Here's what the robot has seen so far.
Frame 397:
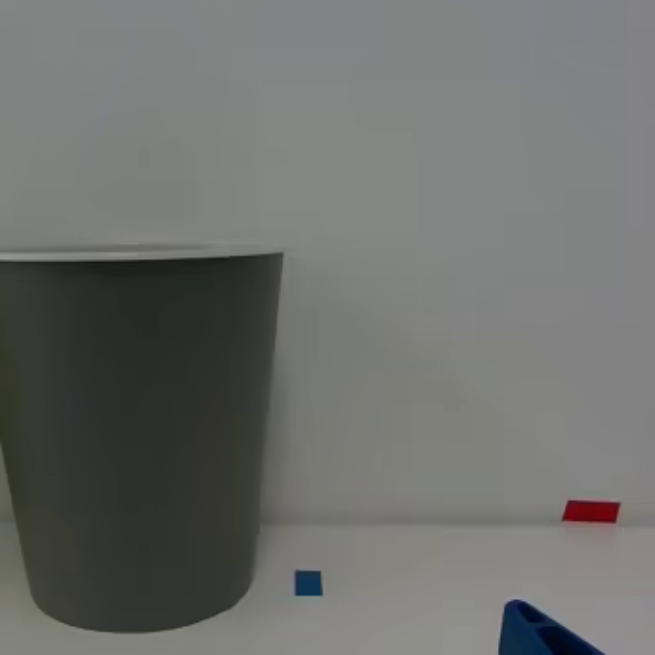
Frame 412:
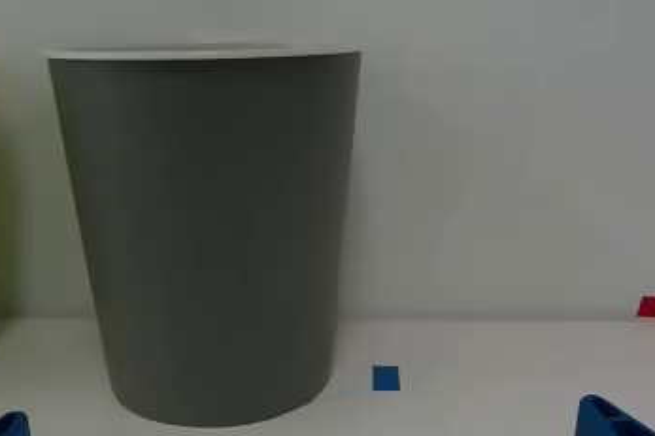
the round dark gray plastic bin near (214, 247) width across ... 16.2 centimetres
